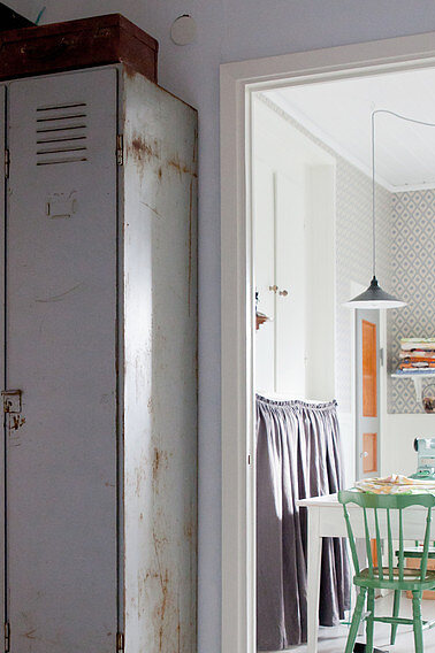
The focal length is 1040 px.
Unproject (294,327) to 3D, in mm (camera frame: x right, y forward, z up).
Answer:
(421, 5817, -8)

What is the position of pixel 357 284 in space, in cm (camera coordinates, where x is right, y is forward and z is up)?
(87, 665, 26)

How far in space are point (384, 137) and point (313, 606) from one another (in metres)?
2.86

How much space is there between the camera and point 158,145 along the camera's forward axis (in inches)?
121

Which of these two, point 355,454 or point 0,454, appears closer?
point 0,454

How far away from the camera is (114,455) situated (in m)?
2.80

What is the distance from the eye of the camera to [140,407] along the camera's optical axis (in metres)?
2.91

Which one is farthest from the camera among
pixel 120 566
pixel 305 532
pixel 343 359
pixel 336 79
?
pixel 343 359

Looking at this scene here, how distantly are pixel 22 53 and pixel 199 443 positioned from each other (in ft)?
4.22

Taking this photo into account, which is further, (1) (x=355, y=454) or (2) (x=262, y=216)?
(1) (x=355, y=454)

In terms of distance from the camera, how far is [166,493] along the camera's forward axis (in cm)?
304

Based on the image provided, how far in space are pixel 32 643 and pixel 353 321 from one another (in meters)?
4.14

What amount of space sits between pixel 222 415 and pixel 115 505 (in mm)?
592

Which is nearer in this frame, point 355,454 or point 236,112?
point 236,112

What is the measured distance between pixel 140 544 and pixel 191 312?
2.58ft

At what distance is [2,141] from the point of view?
9.92 feet

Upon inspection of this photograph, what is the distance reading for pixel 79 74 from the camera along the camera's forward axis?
294cm

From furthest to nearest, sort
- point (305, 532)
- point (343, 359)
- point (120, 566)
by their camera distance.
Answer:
1. point (343, 359)
2. point (305, 532)
3. point (120, 566)

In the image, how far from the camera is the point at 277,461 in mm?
5031

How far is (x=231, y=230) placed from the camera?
129 inches

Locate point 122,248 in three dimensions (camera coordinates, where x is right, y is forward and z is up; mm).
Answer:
(-259, 2846, 209)

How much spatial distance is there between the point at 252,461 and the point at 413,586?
1559 millimetres

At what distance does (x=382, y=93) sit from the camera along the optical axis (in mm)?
5415
